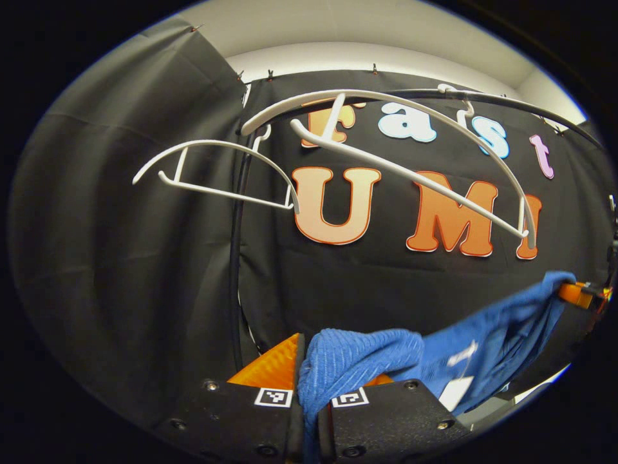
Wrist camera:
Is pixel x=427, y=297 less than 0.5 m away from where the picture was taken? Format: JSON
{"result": false}
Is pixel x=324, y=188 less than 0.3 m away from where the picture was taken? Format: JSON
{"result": false}
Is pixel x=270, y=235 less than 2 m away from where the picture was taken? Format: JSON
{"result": true}
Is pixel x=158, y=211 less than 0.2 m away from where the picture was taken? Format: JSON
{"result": false}
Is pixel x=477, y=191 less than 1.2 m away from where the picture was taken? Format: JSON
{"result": true}
